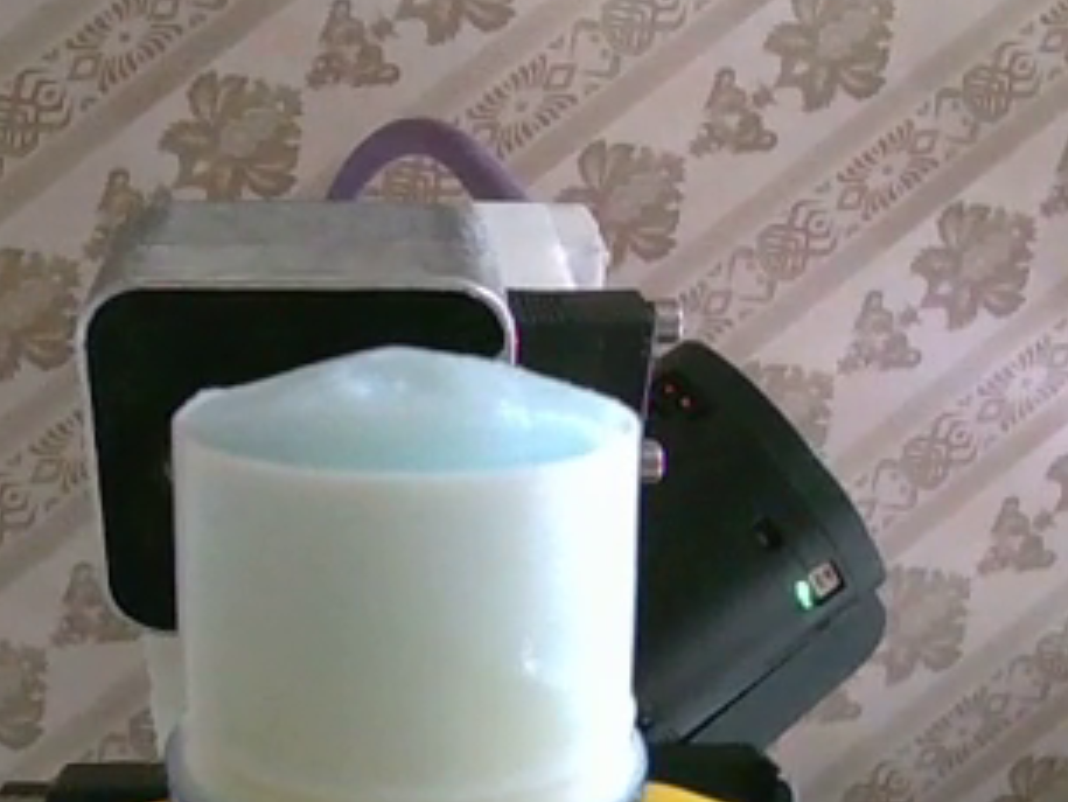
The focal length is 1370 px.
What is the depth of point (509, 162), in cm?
67.9
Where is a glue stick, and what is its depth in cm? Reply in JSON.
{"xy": [404, 765], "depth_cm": 6.1}
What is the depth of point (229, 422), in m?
0.064
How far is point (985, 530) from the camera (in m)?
0.742
